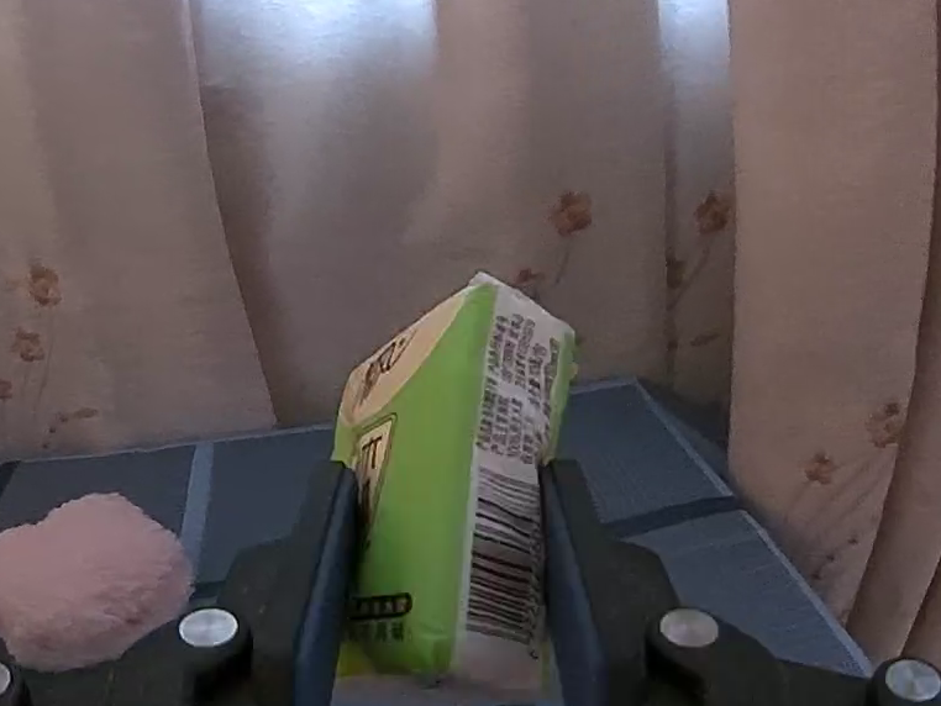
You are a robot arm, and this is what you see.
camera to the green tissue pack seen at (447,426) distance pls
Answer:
11.3 cm from the camera.
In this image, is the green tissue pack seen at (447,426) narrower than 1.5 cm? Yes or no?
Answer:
no
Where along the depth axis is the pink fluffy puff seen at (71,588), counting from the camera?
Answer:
Close to 19.9 cm.
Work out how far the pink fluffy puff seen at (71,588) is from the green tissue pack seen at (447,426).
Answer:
Just about 16.0 cm.
